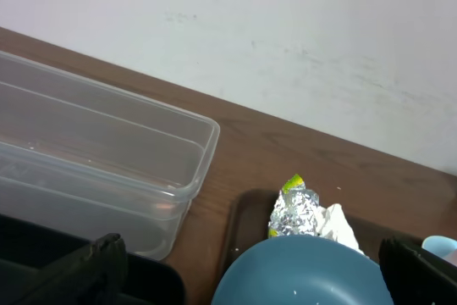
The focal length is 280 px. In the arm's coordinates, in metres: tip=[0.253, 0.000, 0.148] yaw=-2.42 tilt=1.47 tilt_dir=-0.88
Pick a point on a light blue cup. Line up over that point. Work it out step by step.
Light blue cup: pixel (440, 245)
Going straight down, the gripper lands: below the picture
Offset right in the picture: about 0.283 m
Offset up in the picture: about 0.165 m
Picture right, in the arm's axes = (cos(yaw), sin(yaw)) = (cos(-2.42), sin(-2.42)) = (-0.751, -0.661)
Picture up, in the arm's axes = (-sin(yaw), cos(yaw)) = (0.661, -0.751)
Move = offset right * picture right + offset up * picture up = 0.283 * (-0.751, -0.661) + 0.165 * (0.661, -0.751) = (-0.103, -0.311) m
Target = tip + move = (0.253, 0.000) + (-0.103, -0.311) = (0.150, -0.311) m
Distance to move = sqrt((-0.103)^2 + (-0.311)^2) = 0.328 m
Already lined up (within 0.02 m)? 0.328 >= 0.02, so no
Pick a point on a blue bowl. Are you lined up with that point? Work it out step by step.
Blue bowl: pixel (300, 269)
Going straight down, the gripper lands: below the picture
Offset right in the picture: about 0.098 m
Offset up in the picture: about 0.108 m
Picture right, in the arm's axes = (cos(yaw), sin(yaw)) = (cos(-2.42), sin(-2.42)) = (-0.751, -0.661)
Picture up, in the arm's axes = (-sin(yaw), cos(yaw)) = (0.661, -0.751)
Move = offset right * picture right + offset up * picture up = 0.098 * (-0.751, -0.661) + 0.108 * (0.661, -0.751) = (-0.002, -0.146) m
Target = tip + move = (0.253, 0.000) + (-0.002, -0.146) = (0.251, -0.146) m
Distance to move = sqrt((-0.002)^2 + (-0.146)^2) = 0.146 m
Lined up (within 0.02 m)? 0.146 >= 0.02, so no
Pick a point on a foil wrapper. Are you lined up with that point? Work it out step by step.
Foil wrapper: pixel (294, 216)
Going straight down, the gripper lands: below the picture
Offset right in the picture: about 0.093 m
Offset up in the picture: about 0.169 m
Picture right, in the arm's axes = (cos(yaw), sin(yaw)) = (cos(-2.42), sin(-2.42)) = (-0.751, -0.661)
Picture up, in the arm's axes = (-sin(yaw), cos(yaw)) = (0.661, -0.751)
Move = offset right * picture right + offset up * picture up = 0.093 * (-0.751, -0.661) + 0.169 * (0.661, -0.751) = (0.042, -0.188) m
Target = tip + move = (0.253, 0.000) + (0.042, -0.188) = (0.295, -0.188) m
Distance to move = sqrt(0.042^2 + (-0.188)^2) = 0.193 m
Lined up (within 0.02 m)? 0.193 >= 0.02, so no
